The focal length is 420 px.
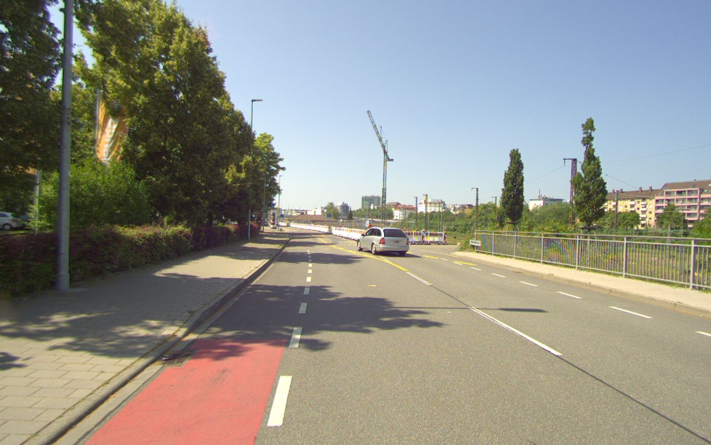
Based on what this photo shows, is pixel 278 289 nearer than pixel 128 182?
Yes

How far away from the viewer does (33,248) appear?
6.91 meters

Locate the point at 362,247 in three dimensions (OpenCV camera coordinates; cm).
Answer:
(35, 135, 2359)

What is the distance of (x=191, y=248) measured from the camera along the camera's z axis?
1670cm

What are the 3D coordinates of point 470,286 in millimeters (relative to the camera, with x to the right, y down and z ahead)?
(2872, 1533, 10658)

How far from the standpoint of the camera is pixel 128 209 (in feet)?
45.3

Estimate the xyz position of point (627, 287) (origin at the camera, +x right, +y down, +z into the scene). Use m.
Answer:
(6.93, 1.57, 10.97)

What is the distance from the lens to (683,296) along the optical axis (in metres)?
9.67

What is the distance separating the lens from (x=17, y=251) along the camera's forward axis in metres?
6.48

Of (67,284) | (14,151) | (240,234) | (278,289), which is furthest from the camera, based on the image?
(240,234)

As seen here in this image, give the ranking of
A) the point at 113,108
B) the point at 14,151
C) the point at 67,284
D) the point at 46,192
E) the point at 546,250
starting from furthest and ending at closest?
the point at 546,250, the point at 113,108, the point at 46,192, the point at 67,284, the point at 14,151

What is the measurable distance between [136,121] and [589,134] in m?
18.7

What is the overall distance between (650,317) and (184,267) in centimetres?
1043

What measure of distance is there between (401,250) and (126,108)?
1345cm

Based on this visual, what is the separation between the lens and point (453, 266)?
1573 cm

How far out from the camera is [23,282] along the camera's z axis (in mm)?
6802

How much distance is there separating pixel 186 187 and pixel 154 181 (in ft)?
8.69

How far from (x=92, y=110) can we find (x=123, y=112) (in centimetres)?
306

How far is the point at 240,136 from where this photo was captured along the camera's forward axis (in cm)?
3085

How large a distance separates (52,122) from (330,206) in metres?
60.0

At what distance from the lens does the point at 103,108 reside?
15.9m

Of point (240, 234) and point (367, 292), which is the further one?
point (240, 234)

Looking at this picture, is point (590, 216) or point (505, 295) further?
point (590, 216)
